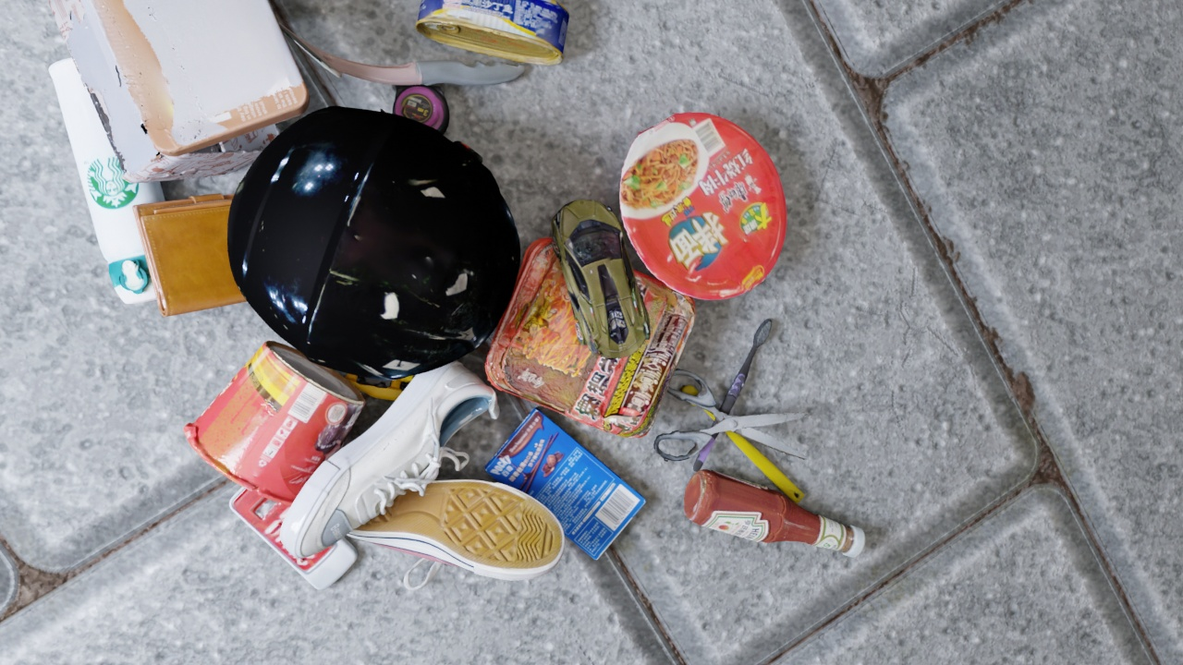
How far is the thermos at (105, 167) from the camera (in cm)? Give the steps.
Edges: (69, 58), (141, 303)
Physical span across the line of sight: about 23.9 cm
Span in pixels = sqrt((141 - 69)^2 + (303 - 58)^2) = 255 px
Focal length: about 850 px
Distance from the camera = focal length * physical span / span in pixels = 850 * 23.9 / 255 = 79.7 cm
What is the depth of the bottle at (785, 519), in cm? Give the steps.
Edges: (685, 492), (863, 548)
Physical span across the line of sight: about 20.5 cm
Span in pixels = sqrt((863 - 685)^2 + (548 - 492)^2) = 187 px
Distance from the camera = focal length * physical span / span in pixels = 850 * 20.5 / 187 = 93.2 cm
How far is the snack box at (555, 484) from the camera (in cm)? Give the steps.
Edges: (508, 438), (622, 531)
Physical span across the line of sight: about 15.7 cm
Span in pixels = sqrt((622 - 508)^2 + (531 - 438)^2) = 147 px
Distance from the camera = focal length * physical span / span in pixels = 850 * 15.7 / 147 = 90.8 cm
